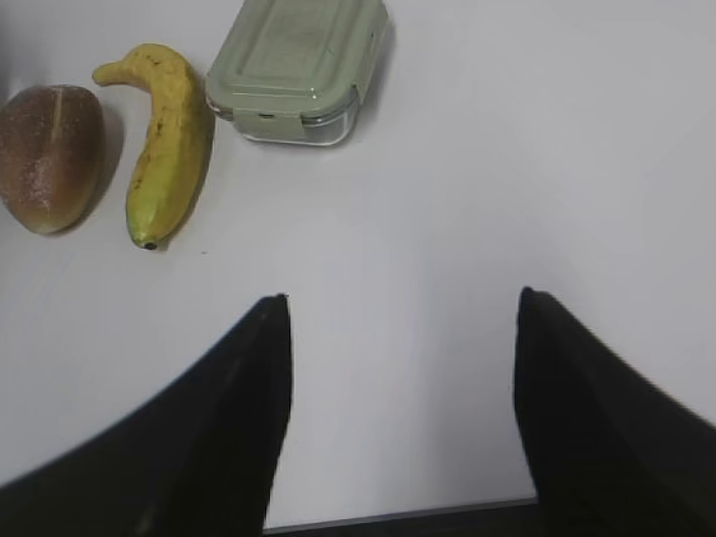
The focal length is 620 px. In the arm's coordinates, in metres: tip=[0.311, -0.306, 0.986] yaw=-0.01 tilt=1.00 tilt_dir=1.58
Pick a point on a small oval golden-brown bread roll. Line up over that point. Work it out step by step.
Small oval golden-brown bread roll: at (47, 156)
Spot straight below the gripper: (408, 507)
Gap right in the image ≈ -0.226 m
Gap up in the image ≈ 0.206 m
Image right, in the arm's axes = (cos(yaw), sin(yaw)) = (cos(-0.01), sin(-0.01)) = (1.000, -0.010)
Image up, in the arm's axes = (-sin(yaw), cos(yaw)) = (0.010, 1.000)
Move = gap right · image right + gap up · image up = -0.226 · (1.000, -0.010) + 0.206 · (0.010, 1.000) = (-0.224, 0.208) m
New position = tip + move = (0.311, -0.306) + (-0.224, 0.208) = (0.087, -0.098) m
Distance to move = √((-0.224)² + 0.208²) = 0.306 m
Lined up already (within 0.02 m)? 0.306 ≥ 0.02, so no
